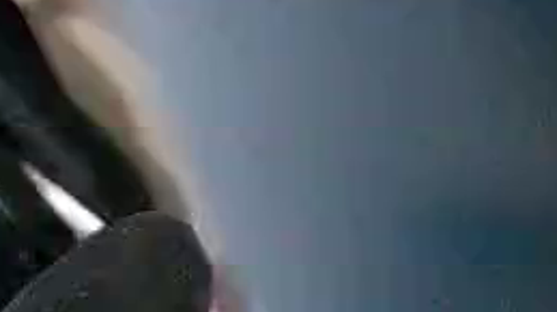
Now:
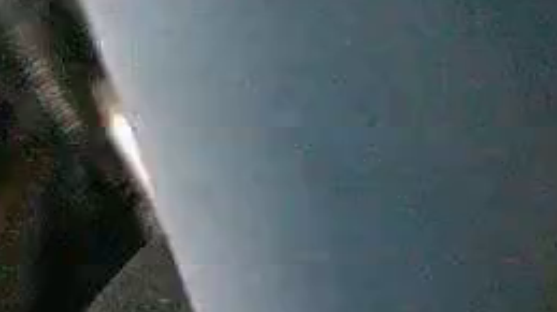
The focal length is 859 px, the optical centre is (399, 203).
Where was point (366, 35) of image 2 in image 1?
out of view
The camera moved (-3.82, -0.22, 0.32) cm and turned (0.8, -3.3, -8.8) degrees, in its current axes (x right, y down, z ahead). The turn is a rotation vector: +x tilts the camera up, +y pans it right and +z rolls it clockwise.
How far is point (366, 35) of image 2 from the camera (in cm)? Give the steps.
Match in image 1: out of view, so can't triangulate
Depth by eye ≈ 4.0 cm
